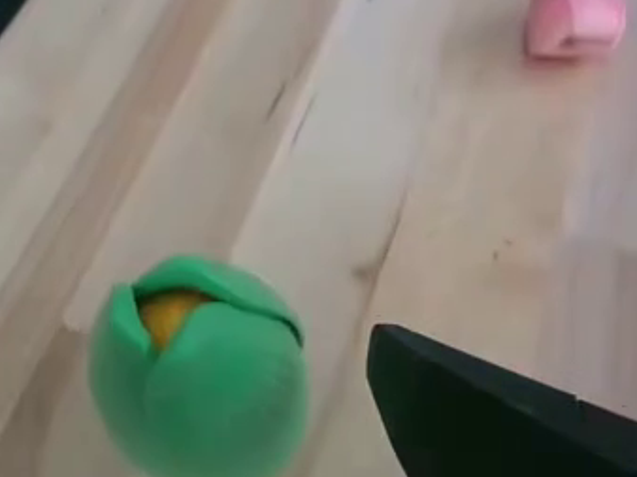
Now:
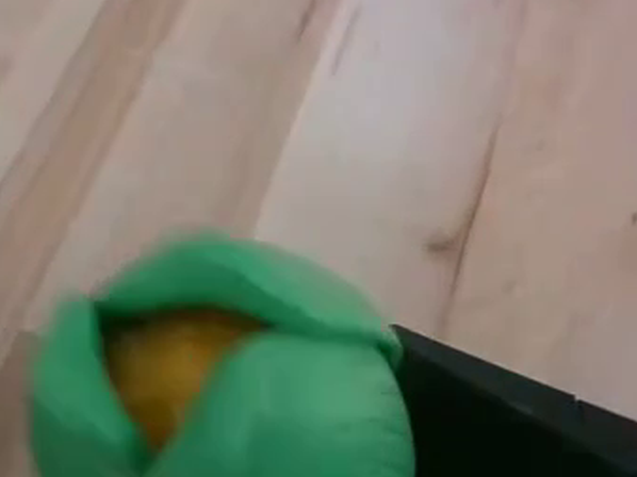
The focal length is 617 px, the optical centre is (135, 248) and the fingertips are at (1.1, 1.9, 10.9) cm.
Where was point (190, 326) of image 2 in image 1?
[175, 298]
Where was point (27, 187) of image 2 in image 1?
[63, 222]
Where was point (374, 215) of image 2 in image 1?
[316, 250]
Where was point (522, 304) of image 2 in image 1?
[415, 316]
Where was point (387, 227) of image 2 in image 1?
[325, 258]
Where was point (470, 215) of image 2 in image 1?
[384, 251]
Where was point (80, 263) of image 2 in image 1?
[103, 279]
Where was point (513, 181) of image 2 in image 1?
[416, 227]
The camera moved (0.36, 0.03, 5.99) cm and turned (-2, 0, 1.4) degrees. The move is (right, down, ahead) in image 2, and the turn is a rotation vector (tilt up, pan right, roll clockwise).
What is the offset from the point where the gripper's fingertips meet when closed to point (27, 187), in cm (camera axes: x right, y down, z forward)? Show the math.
In image 1: (63, 222)
Lens distortion: small
Without the rotation = (63, 222) rotated by (2, 0, -1.4) degrees = (62, 202)
Shift in x = 62 - 27 = 35 px
Pixels from centre = 62 - 135 = -73 px
Depth = (focal length * move right - pixels from centre * move ahead) / shift = (617 * 0.36 - (-73) * 5.99) / 35 = (222.12 - (-437.27)) / 35 = 659.39 / 35 = 18.8 cm
Right of the camera = (x - centre x) * depth / focal length = (27 - 135) * 18.8 / 617 = -3.3 cm
Down from the camera = (y - centre y) * depth / focal length = (187 - 248) * 18.8 / 617 = -1.9 cm
From the fingertips = (right, down, depth) - fingertips = (-3.3, -1.9, 18.8) - (1.1, 1.9, 10.9) = (-4.4, -3.8, 7.9) cm
Between the fingers? no
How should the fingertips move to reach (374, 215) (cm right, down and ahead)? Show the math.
In image 1: (316, 250)
Lens distortion: small
Without the rotation = (316, 250) rotated by (2, 0, -1.4) degrees = (316, 224)
Shift in x = 316 - 374 = -58 px
Pixels from centre = 316 - 135 = 181 px
Depth = (focal length * move right - pixels from centre * move ahead) / shift = (617 * 0.36 - 181 * 5.99) / (-58) = (222.12 - 1084.19) / (-58) = -862.07 / (-58) = 14.9 cm
Right of the camera = (x - centre x) * depth / focal length = (374 - 135) * 14.9 / 617 = 5.8 cm
Down from the camera = (y - centre y) * depth / focal length = (215 - 248) * 14.9 / 617 = -0.8 cm
From the fingertips = (right, down, depth) - fingertips = (5.8, -0.8, 14.9) - (1.1, 1.9, 10.9) = (4.7, -2.7, 4.0) cm
Between the fingers? no
